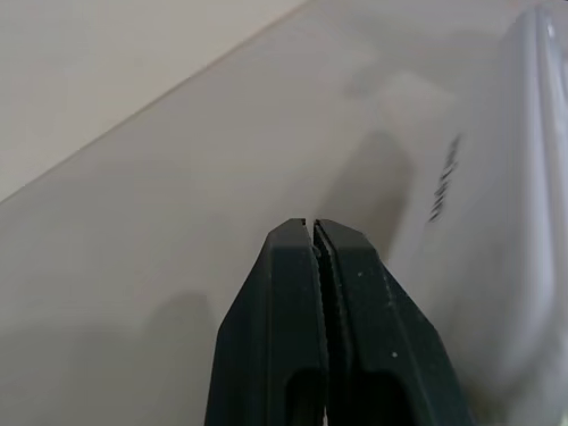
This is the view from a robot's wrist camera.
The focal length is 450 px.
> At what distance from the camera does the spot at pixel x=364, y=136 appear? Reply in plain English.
The spot at pixel x=364, y=136 lies at roughly 10.7 inches from the camera.
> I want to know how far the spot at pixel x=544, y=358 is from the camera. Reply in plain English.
The spot at pixel x=544, y=358 has a depth from the camera of 2.7 inches.
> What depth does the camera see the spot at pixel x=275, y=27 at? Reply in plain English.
The camera sees the spot at pixel x=275, y=27 at a depth of 15.6 inches.
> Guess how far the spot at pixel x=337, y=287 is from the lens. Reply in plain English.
From the lens, the spot at pixel x=337, y=287 is about 2.7 inches away.
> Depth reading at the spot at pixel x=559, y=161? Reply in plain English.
From where the picture was taken, the spot at pixel x=559, y=161 is about 3.9 inches away.
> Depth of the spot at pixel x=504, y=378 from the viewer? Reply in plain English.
Along the camera's viewing axis, the spot at pixel x=504, y=378 is 2.8 inches out.
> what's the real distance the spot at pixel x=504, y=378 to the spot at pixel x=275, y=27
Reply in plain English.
Taking depth into account, the spot at pixel x=504, y=378 and the spot at pixel x=275, y=27 are 15.0 inches apart.
